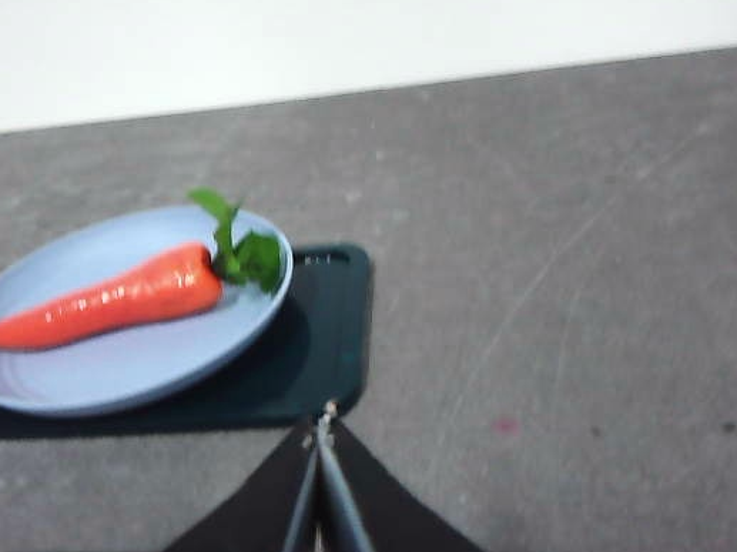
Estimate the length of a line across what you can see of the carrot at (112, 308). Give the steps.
True span: about 12.5 cm
Edge pixels: (8, 349), (211, 270)
Span in pixels = sqrt((211 - 8)^2 + (349 - 270)^2) = 218 px
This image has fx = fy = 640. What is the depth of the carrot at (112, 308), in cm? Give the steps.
Distance = focal length * true span / span in pixels = 640 * 12.5 / 218 = 36.7 cm
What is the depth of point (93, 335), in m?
0.382
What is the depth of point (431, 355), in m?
0.335
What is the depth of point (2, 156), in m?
0.727
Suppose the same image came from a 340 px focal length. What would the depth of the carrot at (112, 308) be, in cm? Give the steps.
Distance = focal length * true span / span in pixels = 340 * 12.5 / 218 = 19.5 cm
